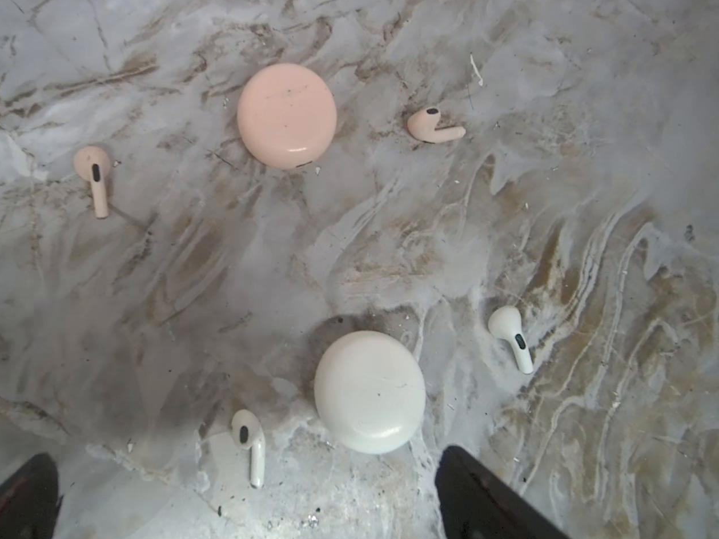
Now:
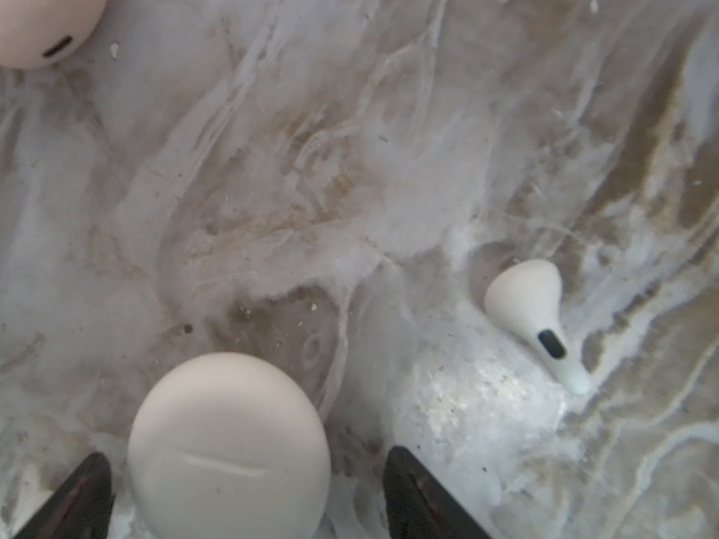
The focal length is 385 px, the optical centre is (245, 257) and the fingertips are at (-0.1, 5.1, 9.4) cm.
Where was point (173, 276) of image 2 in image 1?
[335, 290]
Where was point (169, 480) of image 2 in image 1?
[355, 385]
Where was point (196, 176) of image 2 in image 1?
[353, 240]
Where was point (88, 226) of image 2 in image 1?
[290, 255]
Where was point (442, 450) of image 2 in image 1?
[466, 402]
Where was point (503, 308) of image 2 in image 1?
[498, 325]
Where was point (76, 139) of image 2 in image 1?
[290, 208]
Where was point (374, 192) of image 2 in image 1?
[439, 264]
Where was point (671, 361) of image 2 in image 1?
[561, 364]
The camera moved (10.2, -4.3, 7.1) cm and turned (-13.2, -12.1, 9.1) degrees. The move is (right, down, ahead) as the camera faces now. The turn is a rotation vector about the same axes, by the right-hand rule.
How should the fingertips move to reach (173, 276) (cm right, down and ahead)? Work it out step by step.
Same point in image 1: (335, 290)
Lens distortion: small
With the camera's turn undone = (335, 290) rotated by (13.2, 12.1, -9.1) degrees = (425, 177)
Parallax in x = 425 - 173 = 252 px
Pixels from centre = 425 - 245 = 180 px
Depth = (focal length * move right - pixels from centre * move ahead) / parallax = (385 * 10.2 - 180 * 7.1) / 252 = (3927 - 1278) / 252 = 2649 / 252 = 10.5 cm
Right of the camera = (x - centre x) * depth / focal length = (173 - 245) * 10.5 / 385 = -2.0 cm
Down from the camera = (y - centre y) * depth / focal length = (276 - 257) * 10.5 / 385 = 0.5 cm
From the fingertips = (right, down, depth) - fingertips = (-2.0, 0.5, 10.5) - (-0.1, 5.1, 9.4) = (-1.9, -4.6, 1.1) cm
Between the fingers? no
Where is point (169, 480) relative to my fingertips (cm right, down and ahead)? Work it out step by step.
Same point in image 1: (355, 385)
Lens distortion: small
With the camera's turn undone = (355, 385) rotated by (13.2, 12.1, -9.1) degrees = (456, 273)
Parallax in x = 456 - 169 = 287 px
Pixels from centre = 456 - 245 = 211 px
Depth = (focal length * move right - pixels from centre * move ahead) / parallax = (385 * 10.2 - 211 * 7.1) / 287 = (3927 - 1498.1) / 287 = 2428.9 / 287 = 8.5 cm
Right of the camera ~ -1.7 cm
Down from the camera ~ 4.6 cm
From the fingertips = (right, down, depth) - fingertips = (-1.7, 4.6, 8.5) - (-0.1, 5.1, 9.4) = (-1.6, -0.5, -0.9) cm
Between the fingers? yes
